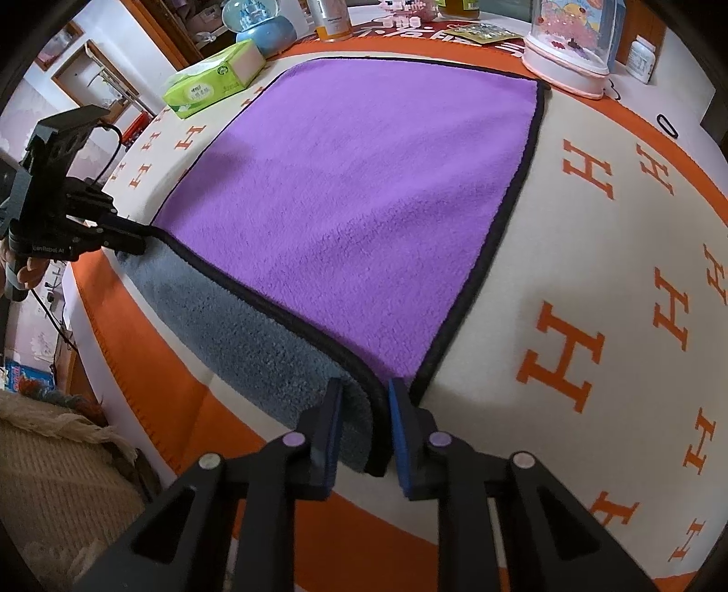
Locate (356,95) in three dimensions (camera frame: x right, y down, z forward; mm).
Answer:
(-8, -193, 193)

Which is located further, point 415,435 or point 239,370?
point 239,370

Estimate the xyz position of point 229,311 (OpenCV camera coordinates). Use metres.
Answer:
(-0.078, -0.001, 0.147)

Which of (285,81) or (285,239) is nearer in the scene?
(285,239)

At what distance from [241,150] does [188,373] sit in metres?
0.194

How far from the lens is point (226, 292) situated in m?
0.152

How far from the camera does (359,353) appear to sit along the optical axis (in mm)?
137

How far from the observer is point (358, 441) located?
11.6 cm

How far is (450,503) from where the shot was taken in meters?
0.051

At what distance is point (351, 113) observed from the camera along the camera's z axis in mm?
186

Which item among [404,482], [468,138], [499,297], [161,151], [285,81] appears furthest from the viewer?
[161,151]

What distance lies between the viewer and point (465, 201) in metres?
0.145

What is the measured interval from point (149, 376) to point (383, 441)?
0.621 feet

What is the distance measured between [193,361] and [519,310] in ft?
0.663

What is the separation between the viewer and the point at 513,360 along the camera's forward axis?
0.402ft

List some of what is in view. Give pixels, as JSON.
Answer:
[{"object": "globe", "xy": [568, 49]}]

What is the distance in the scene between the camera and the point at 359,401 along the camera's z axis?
0.118 meters

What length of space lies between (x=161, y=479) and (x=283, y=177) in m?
0.254
